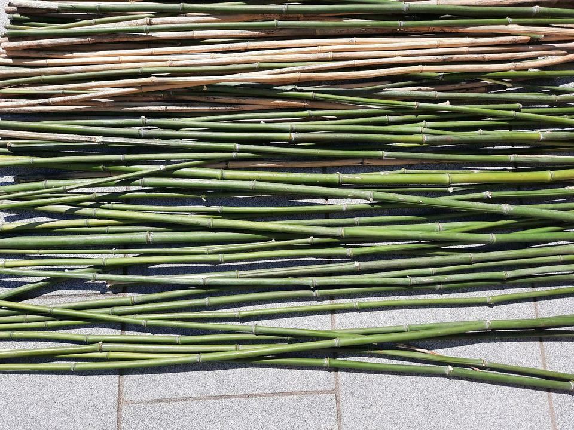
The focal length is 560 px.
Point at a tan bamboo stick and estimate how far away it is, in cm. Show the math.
Location: (297, 57)
Edges: (0, 69), (565, 52)
Size in the image = sqrt((565 - 0)^2 + (69 - 52)^2) = 565 px
Physical size ≈ 90.0 cm
Depth = focal length * physical size / size in the image = 560 * 90.0 / 565 = 89.2 cm
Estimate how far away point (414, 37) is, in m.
0.924
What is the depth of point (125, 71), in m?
0.882
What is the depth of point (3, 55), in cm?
92.0
